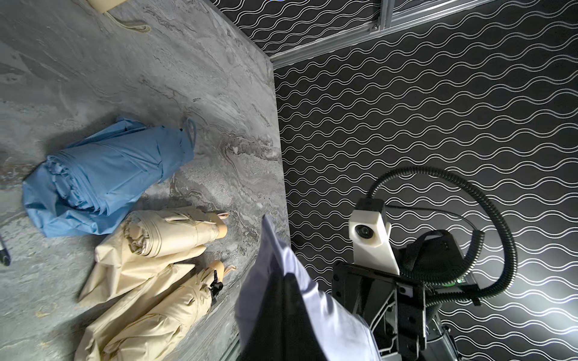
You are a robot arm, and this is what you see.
Which direction, left or right, aligns the end effector with the cream umbrella at 147,340? Answer in a sentence.
In this image, the cream umbrella at 147,340 sits on the gripper's left.

How far does the TCP still need to travel forward to reach the level of the cream umbrella at 147,340 in millimeters? Answer in a sentence.
Along the tool axis, the cream umbrella at 147,340 sits beyond the tool tip by 64 mm.

What vertical offset, in the gripper frame, lies between the cream umbrella at 147,340 and the gripper's approach axis in millimeters? Answer in a sentence.
To bring the jaws onto the cream umbrella at 147,340 vertically in the wrist view, the gripper should travel 184 mm down.

